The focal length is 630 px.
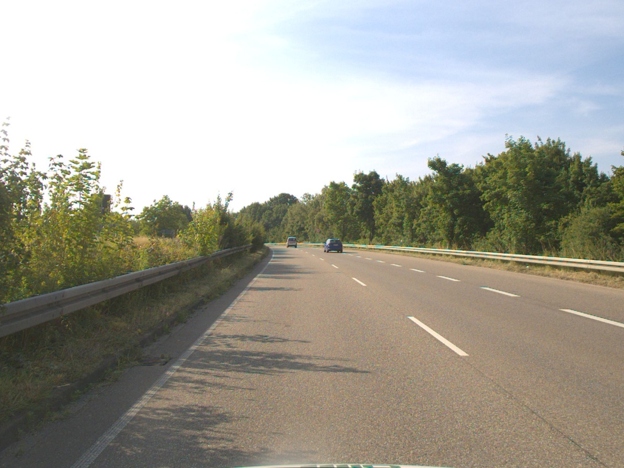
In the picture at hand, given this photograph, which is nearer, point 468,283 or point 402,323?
point 402,323

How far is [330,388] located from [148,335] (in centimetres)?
372

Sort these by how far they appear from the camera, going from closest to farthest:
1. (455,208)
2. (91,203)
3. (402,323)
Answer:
(91,203)
(402,323)
(455,208)

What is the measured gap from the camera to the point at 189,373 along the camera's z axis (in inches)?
287

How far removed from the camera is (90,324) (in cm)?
914

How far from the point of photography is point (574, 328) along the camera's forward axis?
36.6 ft

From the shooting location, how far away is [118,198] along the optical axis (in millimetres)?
9710

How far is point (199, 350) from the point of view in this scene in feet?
29.0

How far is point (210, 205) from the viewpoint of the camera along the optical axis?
95.7 feet

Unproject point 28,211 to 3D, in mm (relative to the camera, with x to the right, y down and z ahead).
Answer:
(-2381, -177, 5312)

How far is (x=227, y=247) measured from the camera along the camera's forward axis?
94.8ft

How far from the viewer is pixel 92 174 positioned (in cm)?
917

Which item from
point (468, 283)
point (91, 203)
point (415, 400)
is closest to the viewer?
point (415, 400)

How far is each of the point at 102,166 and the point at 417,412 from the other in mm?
6425

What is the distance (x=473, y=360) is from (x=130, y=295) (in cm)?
608

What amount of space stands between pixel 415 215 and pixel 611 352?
5421cm

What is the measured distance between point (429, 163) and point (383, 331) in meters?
40.6

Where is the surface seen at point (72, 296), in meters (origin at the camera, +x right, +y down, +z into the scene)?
(-2.92, 0.73, 7.71)

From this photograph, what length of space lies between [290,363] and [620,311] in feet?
29.8

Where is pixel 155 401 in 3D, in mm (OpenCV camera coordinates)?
(-1501, 1530, 6074)

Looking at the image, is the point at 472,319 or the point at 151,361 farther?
the point at 472,319

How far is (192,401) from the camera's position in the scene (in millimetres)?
6025
